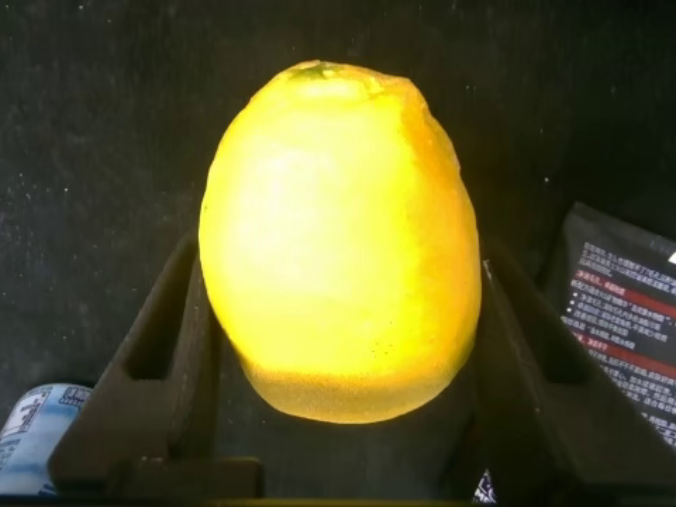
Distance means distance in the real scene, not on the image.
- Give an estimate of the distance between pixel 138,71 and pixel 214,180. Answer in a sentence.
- Taking depth into account, pixel 138,71 and pixel 214,180 are 3.9cm apart.
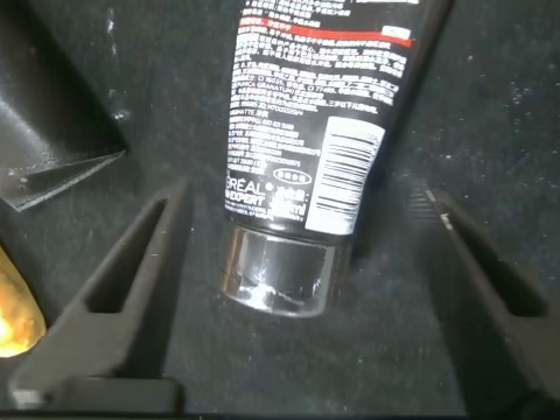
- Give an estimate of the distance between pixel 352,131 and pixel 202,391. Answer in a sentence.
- Taking depth into account, pixel 352,131 and pixel 202,391 are 16.4cm apart.
